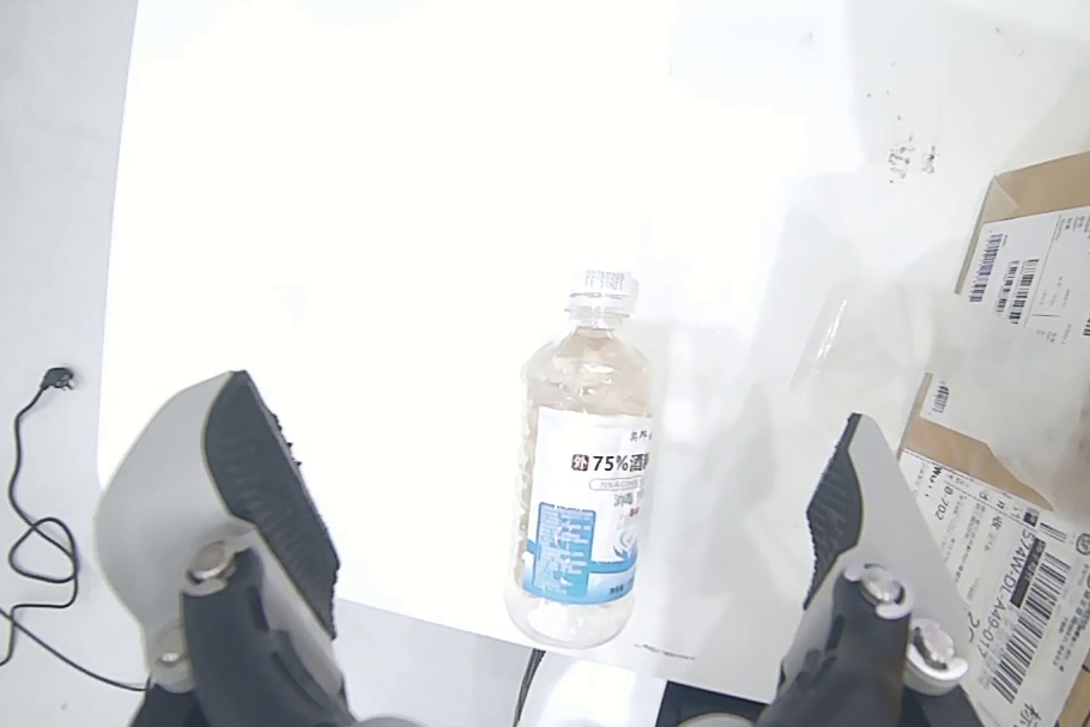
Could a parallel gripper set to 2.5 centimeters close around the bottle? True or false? false
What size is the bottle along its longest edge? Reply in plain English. Approximately 17.8 centimeters.
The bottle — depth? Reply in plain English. Roughly 25.4 centimeters from the viewpoint.
